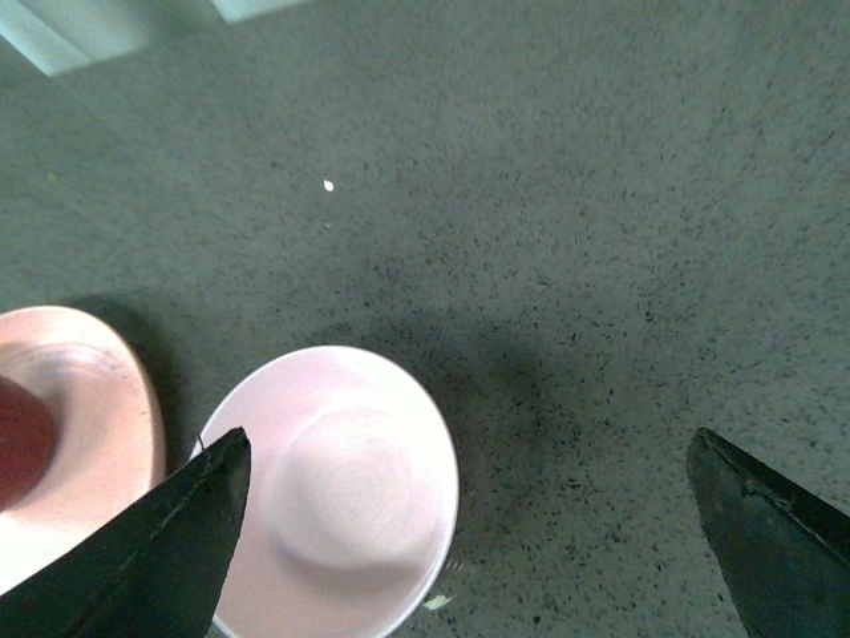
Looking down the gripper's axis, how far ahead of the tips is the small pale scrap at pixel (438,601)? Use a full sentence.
The axial distance from the jaws to the small pale scrap at pixel (438,601) is 57 mm.
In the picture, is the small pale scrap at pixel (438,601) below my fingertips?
Yes.
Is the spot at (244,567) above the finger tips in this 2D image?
No.
